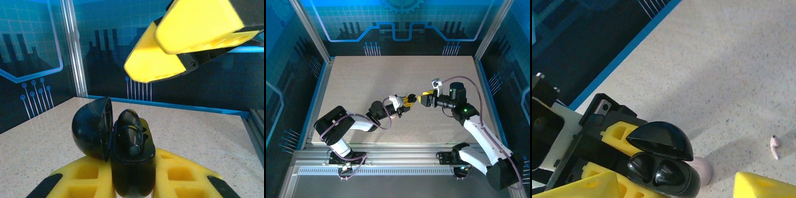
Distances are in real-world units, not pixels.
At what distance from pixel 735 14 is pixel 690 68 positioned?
0.607 ft

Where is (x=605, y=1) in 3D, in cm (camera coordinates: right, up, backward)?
(-18.8, 31.4, -74.3)

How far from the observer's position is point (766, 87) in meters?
0.39

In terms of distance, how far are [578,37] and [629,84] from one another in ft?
0.84

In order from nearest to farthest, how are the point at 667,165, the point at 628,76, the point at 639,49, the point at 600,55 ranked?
1. the point at 667,165
2. the point at 628,76
3. the point at 639,49
4. the point at 600,55

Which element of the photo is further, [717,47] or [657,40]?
[657,40]

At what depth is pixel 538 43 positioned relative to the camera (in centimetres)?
68.4

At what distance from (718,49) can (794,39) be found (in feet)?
0.52

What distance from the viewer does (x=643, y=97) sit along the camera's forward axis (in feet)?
1.86

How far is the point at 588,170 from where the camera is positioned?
0.17m

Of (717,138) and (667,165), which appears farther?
(717,138)

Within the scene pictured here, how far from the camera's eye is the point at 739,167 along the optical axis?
337 mm

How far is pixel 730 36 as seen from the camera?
20.86 inches

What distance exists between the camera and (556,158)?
19.2 cm

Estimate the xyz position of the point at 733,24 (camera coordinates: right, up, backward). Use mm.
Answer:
(168, 178, -548)

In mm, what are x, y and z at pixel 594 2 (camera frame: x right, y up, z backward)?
(-219, 302, -725)

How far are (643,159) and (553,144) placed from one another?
88 millimetres

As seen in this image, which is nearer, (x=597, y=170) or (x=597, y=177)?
(x=597, y=177)

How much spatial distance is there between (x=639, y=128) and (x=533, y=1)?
670mm

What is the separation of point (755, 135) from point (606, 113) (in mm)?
243

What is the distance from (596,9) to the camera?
73.5 cm

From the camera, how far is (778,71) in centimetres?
39.9

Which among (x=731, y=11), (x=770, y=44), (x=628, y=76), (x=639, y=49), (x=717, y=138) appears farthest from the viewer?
(x=639, y=49)
